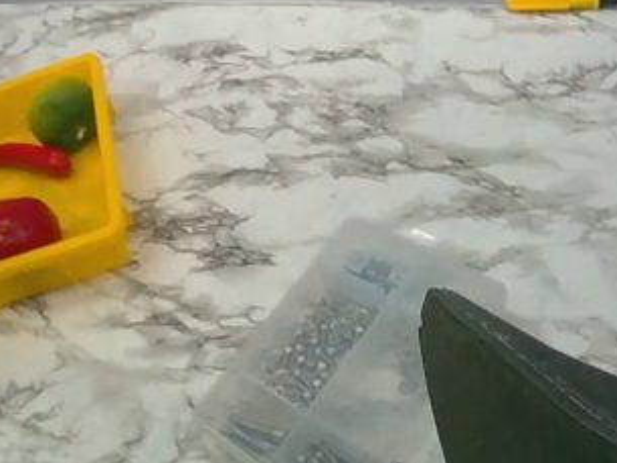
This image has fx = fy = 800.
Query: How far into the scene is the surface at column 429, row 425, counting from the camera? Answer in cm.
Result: About 55.9 cm.
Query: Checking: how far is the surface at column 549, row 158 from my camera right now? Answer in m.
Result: Somewhere near 0.677 m.
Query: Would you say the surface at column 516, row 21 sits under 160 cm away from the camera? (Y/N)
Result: Y
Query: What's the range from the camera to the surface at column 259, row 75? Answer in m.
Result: Somewhere near 0.805 m.
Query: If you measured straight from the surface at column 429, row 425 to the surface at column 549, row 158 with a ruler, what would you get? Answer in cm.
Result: They're about 25.3 cm apart.
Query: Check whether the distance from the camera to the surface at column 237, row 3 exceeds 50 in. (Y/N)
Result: N
